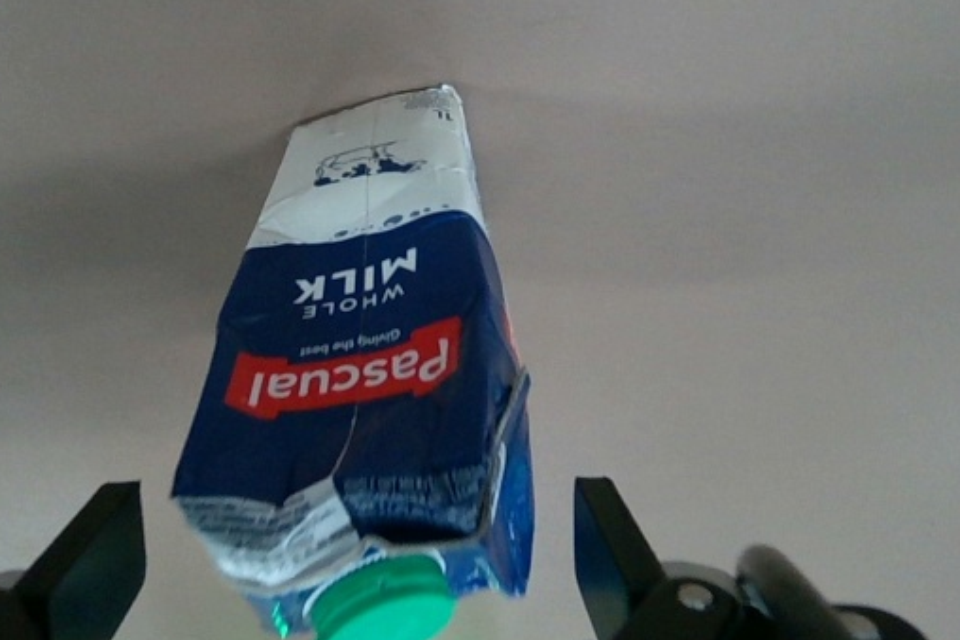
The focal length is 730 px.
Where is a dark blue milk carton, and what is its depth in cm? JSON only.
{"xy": [354, 476], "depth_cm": 14.1}
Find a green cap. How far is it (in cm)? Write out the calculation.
Position in the image: (392, 605)
Opposite edges: (318, 638), (446, 583)
Size in the image = √((446 - 318)² + (638 - 583)²) = 139 px
Actual size ≈ 2.9 cm
Depth = focal length × actual size / size in the image = 730 × 2.9 / 139 = 15.2 cm
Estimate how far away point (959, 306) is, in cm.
37.0
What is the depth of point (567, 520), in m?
0.436
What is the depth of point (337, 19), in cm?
29.3
